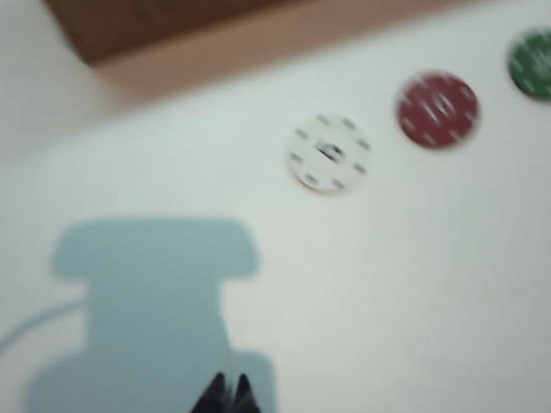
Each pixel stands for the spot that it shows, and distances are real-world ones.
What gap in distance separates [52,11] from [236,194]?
104mm

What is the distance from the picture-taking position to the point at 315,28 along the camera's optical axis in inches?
9.10

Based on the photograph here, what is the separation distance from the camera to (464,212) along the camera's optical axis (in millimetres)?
217

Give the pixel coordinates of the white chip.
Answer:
[327, 151]

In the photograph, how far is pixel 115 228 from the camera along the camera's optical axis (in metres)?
0.209

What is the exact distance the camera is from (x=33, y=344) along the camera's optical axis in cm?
19.8

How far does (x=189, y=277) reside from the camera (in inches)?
8.11

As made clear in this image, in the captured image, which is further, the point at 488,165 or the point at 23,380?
the point at 488,165

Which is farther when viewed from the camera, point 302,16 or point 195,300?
point 302,16

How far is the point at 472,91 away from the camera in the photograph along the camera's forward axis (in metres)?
0.228

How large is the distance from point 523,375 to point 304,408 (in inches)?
3.82

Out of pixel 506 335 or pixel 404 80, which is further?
pixel 404 80

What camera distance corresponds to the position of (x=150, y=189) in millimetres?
213

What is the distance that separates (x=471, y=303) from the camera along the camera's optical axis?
20.9 cm

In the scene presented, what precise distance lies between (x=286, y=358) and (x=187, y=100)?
0.415ft

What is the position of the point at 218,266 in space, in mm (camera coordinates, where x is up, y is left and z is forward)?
(-27, 26, 207)

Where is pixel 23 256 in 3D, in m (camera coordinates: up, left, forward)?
(-0.022, 0.110, 0.204)

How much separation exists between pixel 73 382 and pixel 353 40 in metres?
0.202
